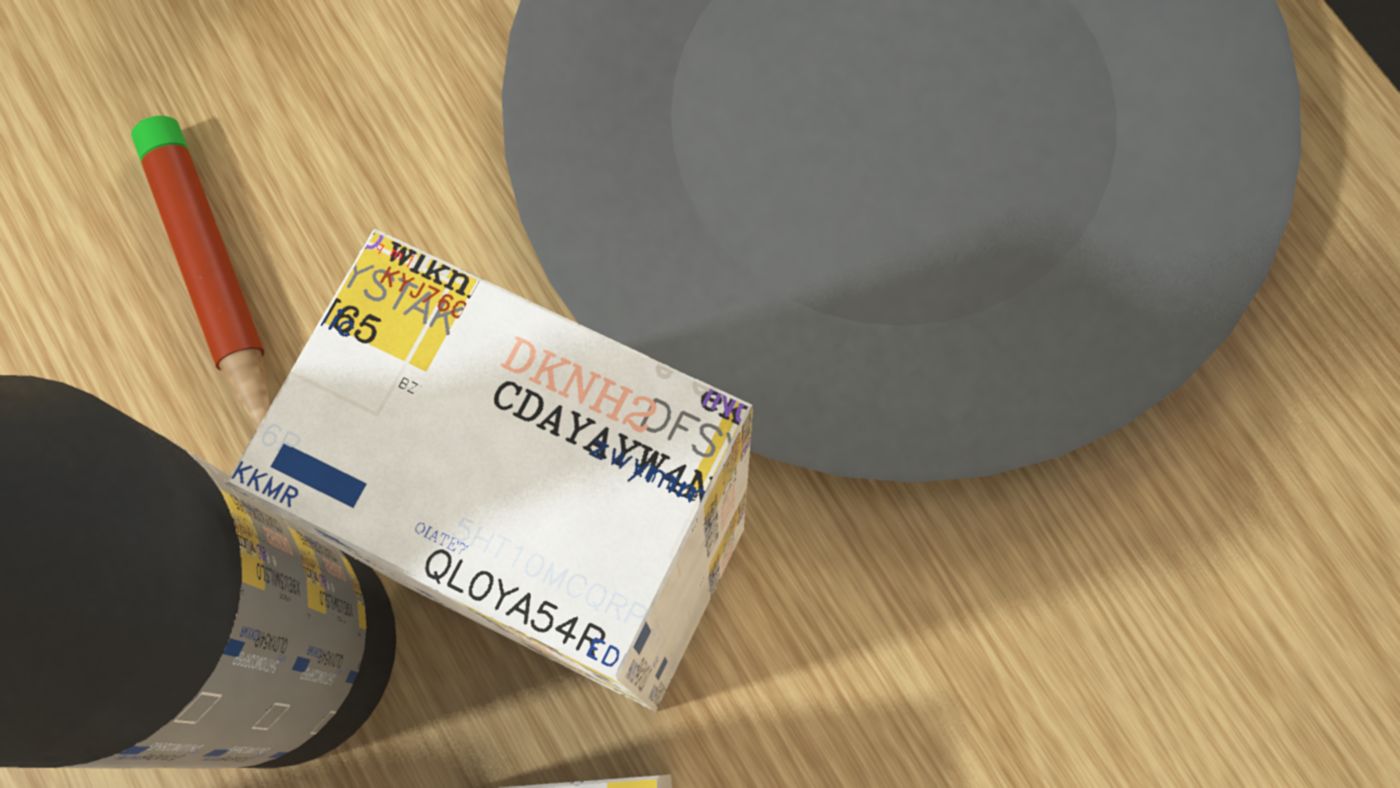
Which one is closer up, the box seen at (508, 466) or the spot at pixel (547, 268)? box seen at (508, 466)
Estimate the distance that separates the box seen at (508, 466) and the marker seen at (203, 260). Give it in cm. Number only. 22.0
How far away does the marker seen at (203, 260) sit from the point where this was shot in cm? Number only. 47.0
